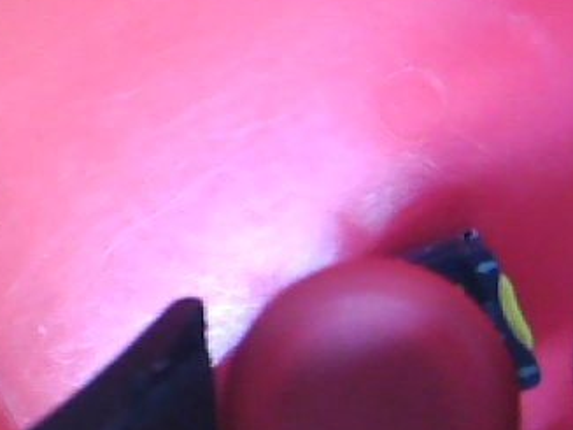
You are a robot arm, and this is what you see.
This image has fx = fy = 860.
For my depth test, please say which of the red tray @ 184,35 and the red button @ 370,404 is the farther object. -> The red tray
Quick one: depth of the spot at 388,83 in millimeters? -> 184 mm
what is distance of the spot at 230,285 to the camera
Use millimeters. -> 193 mm
Depth comparison between the spot at 190,141 and the spot at 437,353: which is farther? -> The spot at 190,141
How far is the spot at 263,90 from where the picture was taken in millimeters? -> 190 mm
please estimate depth for the spot at 472,207
Use millimeters. -> 180 mm
Checking: how far is the spot at 125,65 from my camera right now in millimeters? -> 197 mm
